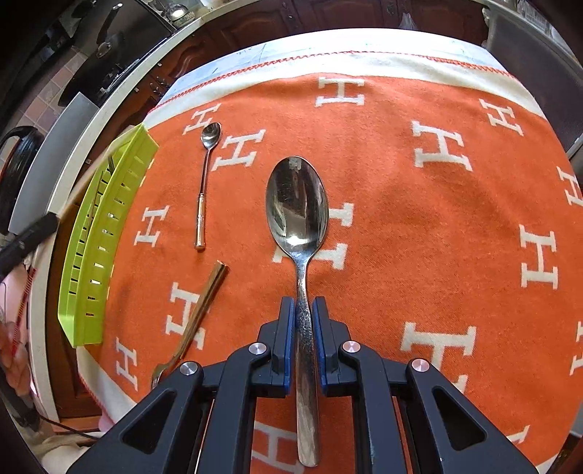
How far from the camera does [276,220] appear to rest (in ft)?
0.461

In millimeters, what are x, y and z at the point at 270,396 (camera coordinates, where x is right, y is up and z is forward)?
(-11, -52, 67)

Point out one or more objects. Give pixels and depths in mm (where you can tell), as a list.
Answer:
- green tray (95, 255)
- large steel spoon (297, 204): 136 mm
- wooden-handled utensil (204, 306): 149 mm
- small spoon (204, 190): 182 mm
- cloth (419, 226): 125 mm

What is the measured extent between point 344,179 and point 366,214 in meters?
0.030

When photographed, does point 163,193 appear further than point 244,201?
Yes

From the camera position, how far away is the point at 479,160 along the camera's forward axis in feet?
0.400

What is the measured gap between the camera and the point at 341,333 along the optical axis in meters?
0.091

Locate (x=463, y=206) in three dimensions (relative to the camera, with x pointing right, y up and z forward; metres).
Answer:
(0.108, 0.029, 0.119)

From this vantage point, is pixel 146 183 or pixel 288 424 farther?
pixel 146 183

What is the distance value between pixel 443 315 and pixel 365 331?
48 millimetres

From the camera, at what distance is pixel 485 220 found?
11.2 cm

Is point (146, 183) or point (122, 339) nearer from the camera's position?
point (122, 339)

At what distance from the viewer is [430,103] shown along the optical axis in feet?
0.482

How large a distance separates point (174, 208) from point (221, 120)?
0.113 metres

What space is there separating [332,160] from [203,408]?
0.166 meters

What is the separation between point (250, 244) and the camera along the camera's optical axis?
154mm

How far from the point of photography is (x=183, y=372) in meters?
0.062

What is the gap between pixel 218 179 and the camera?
18.3 cm
